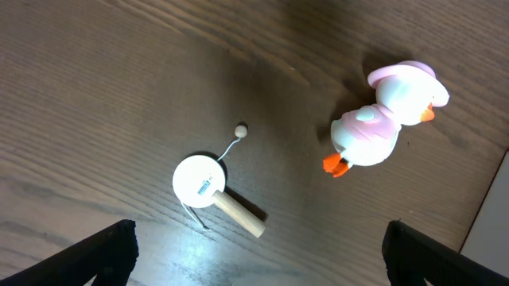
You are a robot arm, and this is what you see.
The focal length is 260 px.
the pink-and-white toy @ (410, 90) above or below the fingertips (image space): Above
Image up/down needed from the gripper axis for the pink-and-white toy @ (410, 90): Up
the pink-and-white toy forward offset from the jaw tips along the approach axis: 141 millimetres
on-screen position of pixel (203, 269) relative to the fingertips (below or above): Below
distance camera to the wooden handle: 245 millimetres
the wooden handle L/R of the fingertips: Left
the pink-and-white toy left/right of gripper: Right
